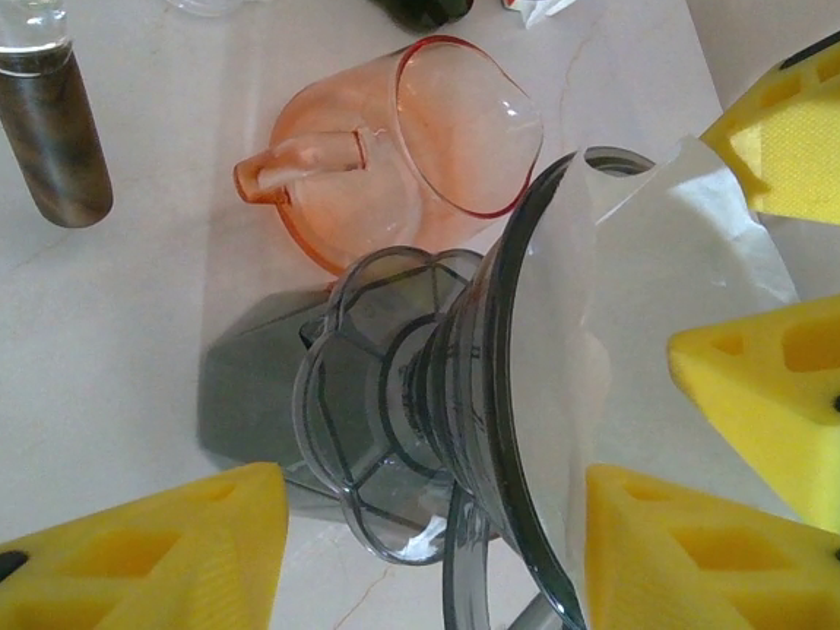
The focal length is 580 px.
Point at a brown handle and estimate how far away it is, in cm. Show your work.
Location: (38, 92)
Edges: (12, 148), (92, 117)
Span in the image = √((92 − 12)² + (148 − 117)²) = 86 px
True span ≈ 2.2 cm
Depth = focal length × true span ÷ span in the image = 580 × 2.2 ÷ 86 = 14.8 cm
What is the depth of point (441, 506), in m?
0.163
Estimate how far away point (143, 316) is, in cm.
21.8
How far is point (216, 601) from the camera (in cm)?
6.6
